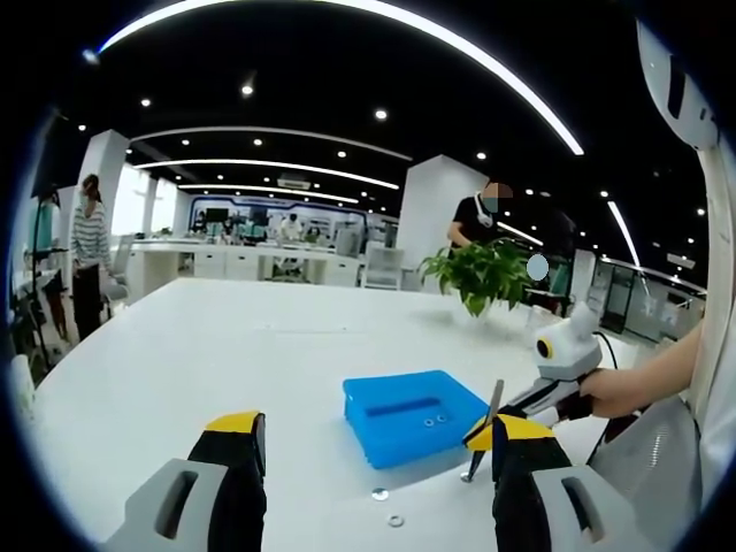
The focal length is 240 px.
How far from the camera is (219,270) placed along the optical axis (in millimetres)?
2215

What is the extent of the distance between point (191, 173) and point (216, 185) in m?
0.84

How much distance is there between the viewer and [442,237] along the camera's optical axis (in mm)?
3253

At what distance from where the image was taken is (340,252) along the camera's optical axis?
3.53m

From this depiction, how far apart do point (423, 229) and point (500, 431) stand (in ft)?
11.60

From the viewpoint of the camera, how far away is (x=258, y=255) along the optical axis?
2.38 m

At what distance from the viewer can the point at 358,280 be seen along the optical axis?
122.15 inches

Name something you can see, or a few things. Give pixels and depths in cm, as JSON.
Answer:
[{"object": "potted plant", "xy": [483, 277], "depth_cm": 67.0}]

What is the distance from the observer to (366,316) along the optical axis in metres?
0.78

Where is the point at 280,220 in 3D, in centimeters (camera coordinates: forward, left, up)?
(497.9, 232.9, 181.9)

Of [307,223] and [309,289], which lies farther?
[307,223]

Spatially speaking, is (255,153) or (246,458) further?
(255,153)

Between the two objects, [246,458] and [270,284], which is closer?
[246,458]

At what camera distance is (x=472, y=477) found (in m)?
0.21

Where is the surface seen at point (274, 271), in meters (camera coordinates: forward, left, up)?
(4.462, 2.140, 0.556)

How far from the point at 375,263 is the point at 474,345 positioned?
2604 mm

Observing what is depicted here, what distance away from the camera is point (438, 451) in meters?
0.25

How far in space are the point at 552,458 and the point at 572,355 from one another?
0.18 meters
